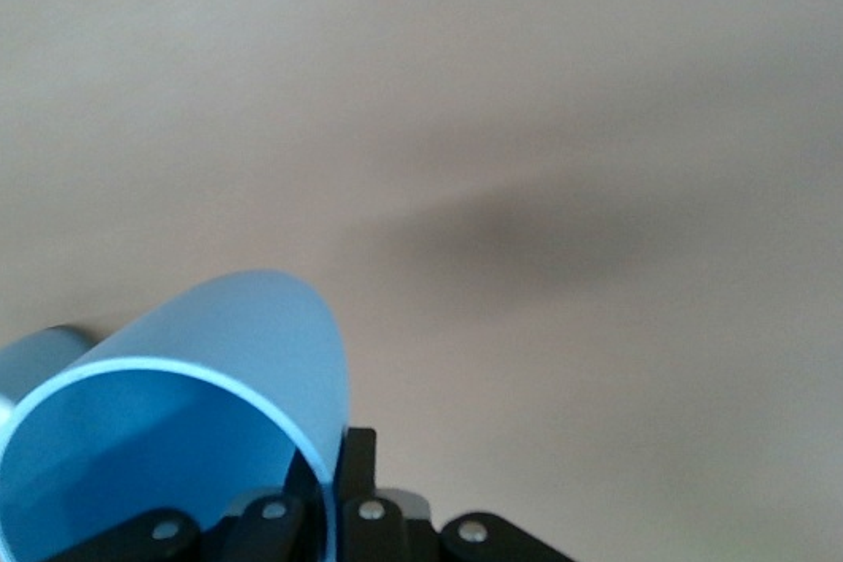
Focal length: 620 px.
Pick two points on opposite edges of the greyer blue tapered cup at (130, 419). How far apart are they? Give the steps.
Real size ≈ 7.2 cm
Endpoints: (14, 407), (341, 443)
Size in pixels = √((341 − 14)² + (443 − 407)²) = 329 px
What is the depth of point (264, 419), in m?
0.224
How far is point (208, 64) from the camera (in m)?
0.400
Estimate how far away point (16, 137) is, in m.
0.418
